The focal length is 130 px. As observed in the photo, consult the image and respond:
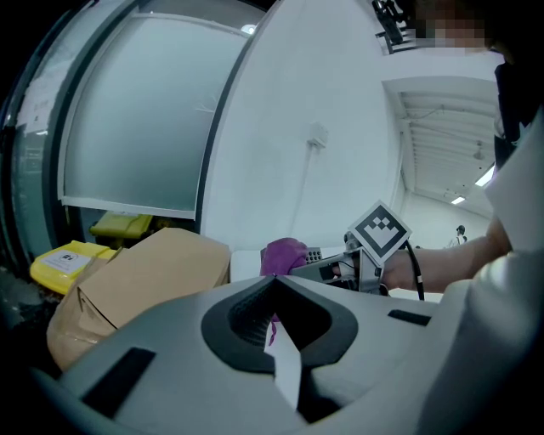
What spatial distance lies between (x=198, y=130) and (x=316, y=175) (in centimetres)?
61.4

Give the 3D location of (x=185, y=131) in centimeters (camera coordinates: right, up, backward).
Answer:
(-42.4, 41.6, -48.7)

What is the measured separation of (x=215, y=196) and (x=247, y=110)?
0.274 m

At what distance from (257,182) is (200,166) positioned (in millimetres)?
383

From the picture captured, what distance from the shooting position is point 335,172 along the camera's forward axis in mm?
598

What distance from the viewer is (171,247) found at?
9.37 inches

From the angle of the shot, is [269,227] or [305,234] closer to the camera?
[269,227]

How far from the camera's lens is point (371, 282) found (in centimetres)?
12.8

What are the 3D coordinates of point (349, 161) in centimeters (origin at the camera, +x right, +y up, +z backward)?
(44.8, 31.6, -64.7)

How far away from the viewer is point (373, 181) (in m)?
0.911

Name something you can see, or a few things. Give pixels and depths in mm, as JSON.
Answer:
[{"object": "cloth", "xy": [283, 255], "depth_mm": 224}]

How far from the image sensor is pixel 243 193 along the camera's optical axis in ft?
1.286

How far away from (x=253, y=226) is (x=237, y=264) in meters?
0.146

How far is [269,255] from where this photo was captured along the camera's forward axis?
23.3 centimetres

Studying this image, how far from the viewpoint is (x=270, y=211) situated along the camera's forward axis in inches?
18.45

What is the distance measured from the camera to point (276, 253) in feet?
0.755

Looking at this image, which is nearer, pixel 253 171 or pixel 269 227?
pixel 253 171

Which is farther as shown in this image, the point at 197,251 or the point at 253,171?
the point at 253,171
